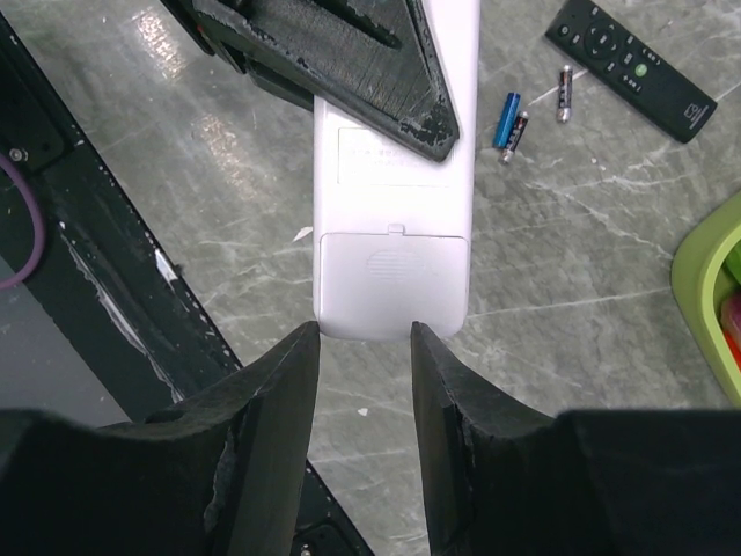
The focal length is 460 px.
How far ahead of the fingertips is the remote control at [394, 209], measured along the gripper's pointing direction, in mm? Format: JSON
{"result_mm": 32}
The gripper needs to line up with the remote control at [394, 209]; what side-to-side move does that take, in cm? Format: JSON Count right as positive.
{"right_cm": 1.0}
